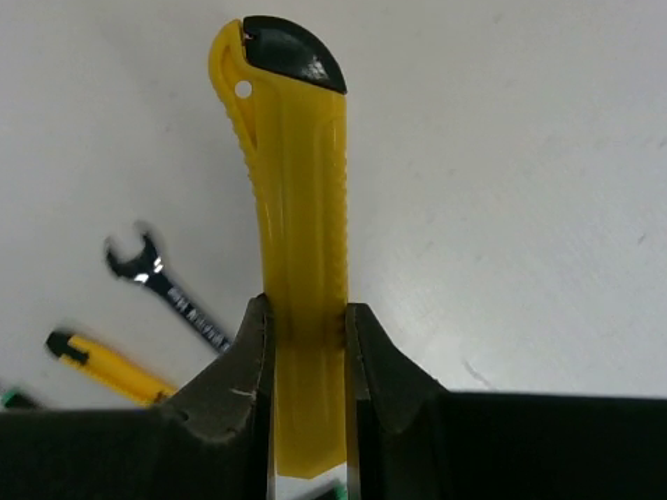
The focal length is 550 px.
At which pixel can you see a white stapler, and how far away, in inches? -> no white stapler in this image
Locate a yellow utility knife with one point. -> (292, 169)
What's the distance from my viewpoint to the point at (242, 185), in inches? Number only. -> 10.9
